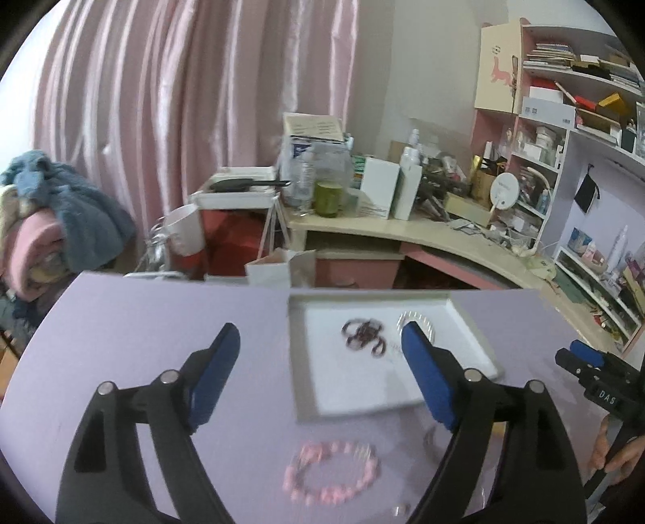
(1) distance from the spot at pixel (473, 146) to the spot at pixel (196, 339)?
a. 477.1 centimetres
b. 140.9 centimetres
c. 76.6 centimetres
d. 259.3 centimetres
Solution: b. 140.9 centimetres
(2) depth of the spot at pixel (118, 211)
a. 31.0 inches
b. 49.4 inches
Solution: a. 31.0 inches
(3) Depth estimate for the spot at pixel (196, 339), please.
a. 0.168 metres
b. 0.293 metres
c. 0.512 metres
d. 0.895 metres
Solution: b. 0.293 metres
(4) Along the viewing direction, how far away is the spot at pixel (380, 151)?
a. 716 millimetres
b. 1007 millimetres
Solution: b. 1007 millimetres
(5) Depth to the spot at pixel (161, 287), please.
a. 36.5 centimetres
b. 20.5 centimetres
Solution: a. 36.5 centimetres
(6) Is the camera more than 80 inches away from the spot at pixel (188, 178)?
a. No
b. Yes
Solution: a. No
